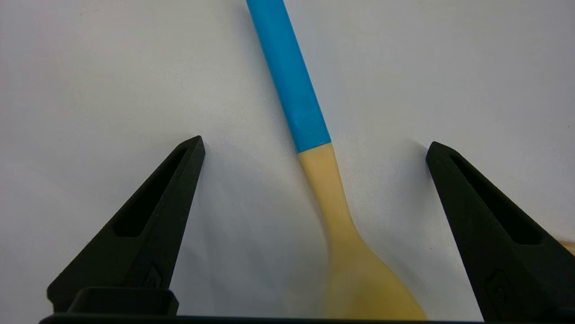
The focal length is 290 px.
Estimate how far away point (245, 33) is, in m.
0.14
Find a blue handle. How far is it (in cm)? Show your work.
Position in the image: (298, 104)
Edges: (272, 76), (305, 65)
Size in the image = √((305 − 272)² + (76 − 65)²) = 35 px
Actual size ≈ 1.5 cm
Depth = focal length × actual size / size in the image = 290 × 1.5 / 35 = 12.4 cm
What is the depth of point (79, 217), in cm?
12.8
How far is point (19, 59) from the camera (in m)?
0.14
